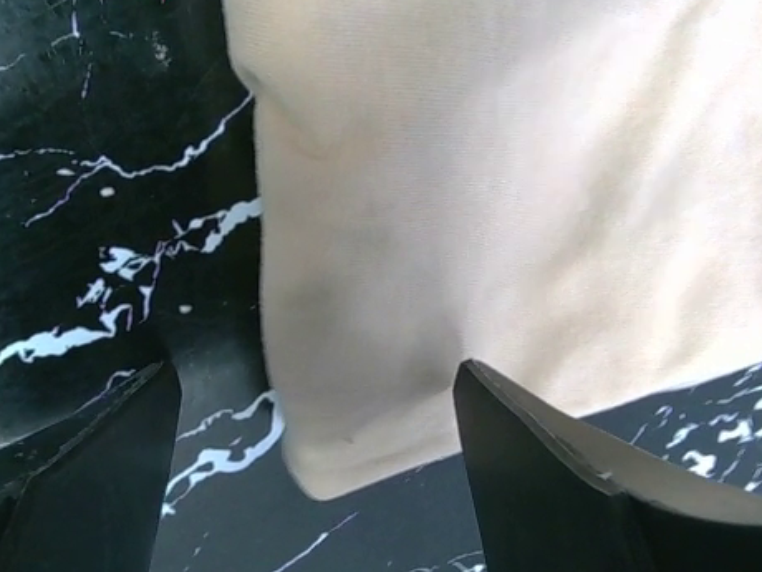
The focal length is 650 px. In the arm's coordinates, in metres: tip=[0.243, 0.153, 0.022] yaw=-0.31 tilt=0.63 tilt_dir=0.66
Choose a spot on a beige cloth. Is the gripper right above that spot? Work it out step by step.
Beige cloth: at (549, 158)
Spot straight below the gripper: (288, 353)
Gap right in the image ≈ 0.070 m
Gap up in the image ≈ 0.043 m
Image right, in the arm's axes = (cos(yaw), sin(yaw)) = (cos(-0.31), sin(-0.31)) = (0.952, -0.305)
Image up, in the arm's axes = (-sin(yaw), cos(yaw)) = (0.305, 0.952)
Move = gap right · image right + gap up · image up = 0.070 · (0.952, -0.305) + 0.043 · (0.305, 0.952) = (0.080, 0.020) m
New position = tip + move = (0.243, 0.153) + (0.080, 0.020) = (0.323, 0.173) m
Distance to move = √(0.080² + 0.020²) = 0.082 m
Lined up (within 0.02 m)? 0.082 ≥ 0.02, so no
